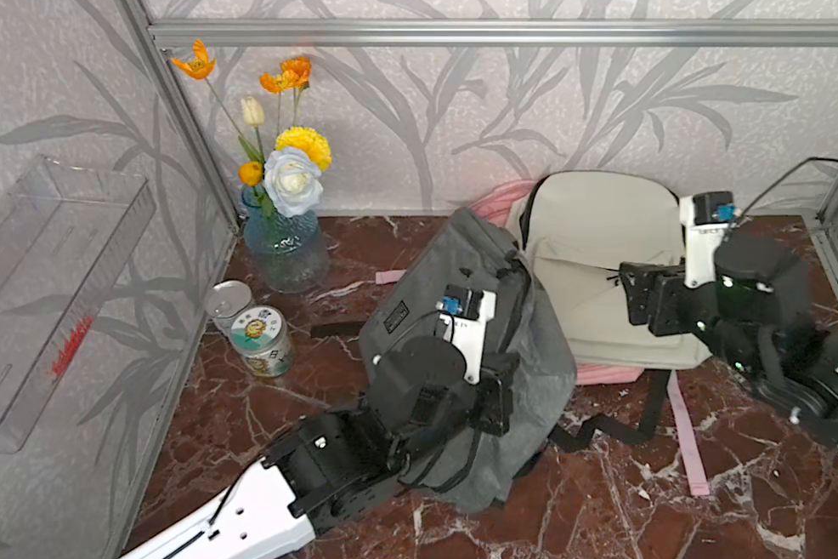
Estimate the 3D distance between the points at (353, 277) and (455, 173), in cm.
27.4
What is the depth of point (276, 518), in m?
0.46
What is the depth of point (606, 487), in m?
0.89
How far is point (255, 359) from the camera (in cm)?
96.2
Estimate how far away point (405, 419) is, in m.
0.51
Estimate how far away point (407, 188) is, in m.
1.24
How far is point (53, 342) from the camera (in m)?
0.61
